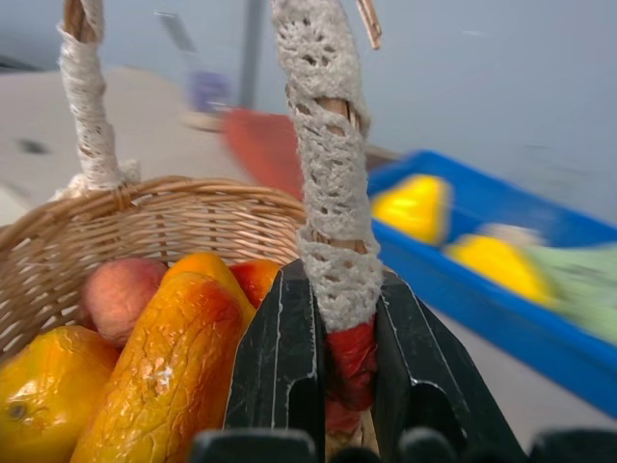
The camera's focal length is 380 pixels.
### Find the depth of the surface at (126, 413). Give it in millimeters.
120

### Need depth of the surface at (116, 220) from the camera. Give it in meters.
0.211

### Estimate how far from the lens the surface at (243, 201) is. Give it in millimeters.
232

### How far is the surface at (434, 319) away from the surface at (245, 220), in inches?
7.0

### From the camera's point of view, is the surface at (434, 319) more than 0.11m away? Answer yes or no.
no

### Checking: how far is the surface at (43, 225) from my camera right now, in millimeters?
185

